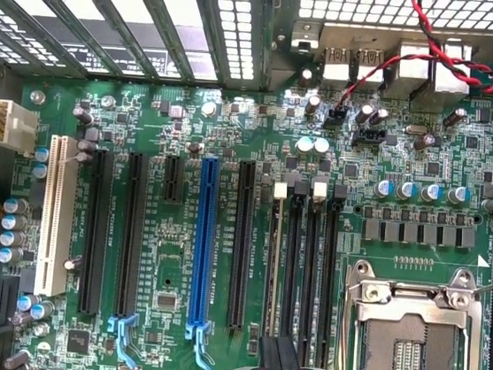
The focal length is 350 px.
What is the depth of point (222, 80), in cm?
19.3
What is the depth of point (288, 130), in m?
0.199
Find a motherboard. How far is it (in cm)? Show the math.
Position in the image: (196, 223)
Endpoints: (4, 251), (492, 263)
Size in pixels = √((492 - 4)² + (263 - 251)²) = 488 px
Actual size ≈ 27.0 cm
Distance from the camera = focal length · actual size / size in pixels = 350 · 27.0 / 488 = 19.4 cm
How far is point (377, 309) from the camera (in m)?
0.188
